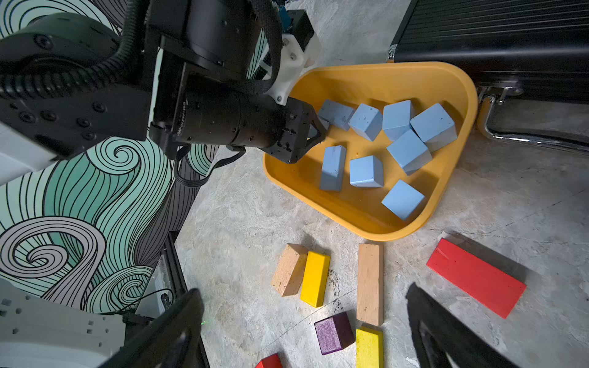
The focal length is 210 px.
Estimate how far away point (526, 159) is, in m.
0.183
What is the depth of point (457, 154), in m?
0.165
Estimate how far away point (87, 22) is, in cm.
12.6
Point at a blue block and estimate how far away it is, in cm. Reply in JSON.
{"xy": [403, 198], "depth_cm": 20.7}
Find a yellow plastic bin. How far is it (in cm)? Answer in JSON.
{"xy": [379, 85], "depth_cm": 25.2}
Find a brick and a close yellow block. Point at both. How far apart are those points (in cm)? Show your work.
Brick: pixel (287, 279), depth ≈ 27.6 cm
Close yellow block: pixel (317, 261), depth ≈ 27.0 cm
Offset across the image ≈ 4.7 cm
Depth offset = 27.6 - 27.0 = 0.6 cm
Total distance = √(offset across the image² + depth offset²) = √(4.7² + 0.6²) = 4.7 cm
